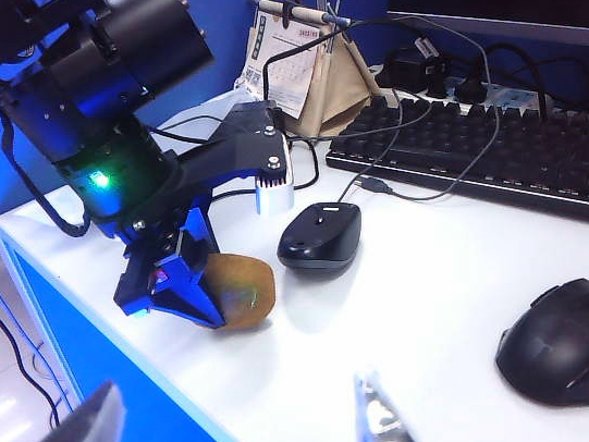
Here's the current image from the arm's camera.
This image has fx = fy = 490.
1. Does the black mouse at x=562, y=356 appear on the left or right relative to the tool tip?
right
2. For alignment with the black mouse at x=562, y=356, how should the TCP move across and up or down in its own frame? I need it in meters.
0.174 m right, 0.159 m down
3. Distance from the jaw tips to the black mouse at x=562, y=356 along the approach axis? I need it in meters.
0.146 m
